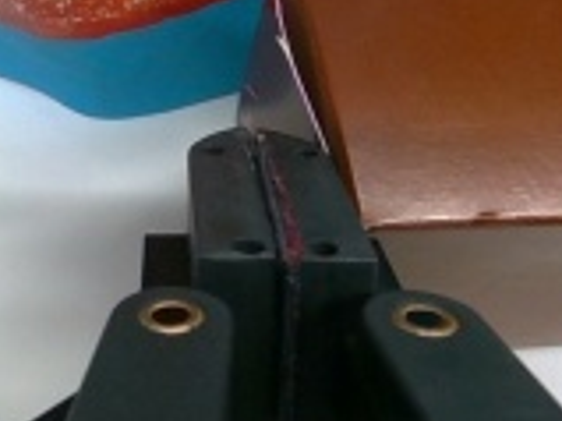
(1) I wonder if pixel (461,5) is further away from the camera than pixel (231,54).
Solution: no
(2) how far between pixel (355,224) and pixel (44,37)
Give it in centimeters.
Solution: about 7.5 centimeters
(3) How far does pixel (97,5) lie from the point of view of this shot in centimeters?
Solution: about 12.5 centimeters
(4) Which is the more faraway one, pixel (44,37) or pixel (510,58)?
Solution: pixel (44,37)
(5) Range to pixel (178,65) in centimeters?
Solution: about 14.6 centimeters
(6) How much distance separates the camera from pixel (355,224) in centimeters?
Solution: about 8.4 centimeters
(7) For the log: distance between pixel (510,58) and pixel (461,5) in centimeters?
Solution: about 1.1 centimeters
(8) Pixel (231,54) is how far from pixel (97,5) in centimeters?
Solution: about 3.3 centimeters
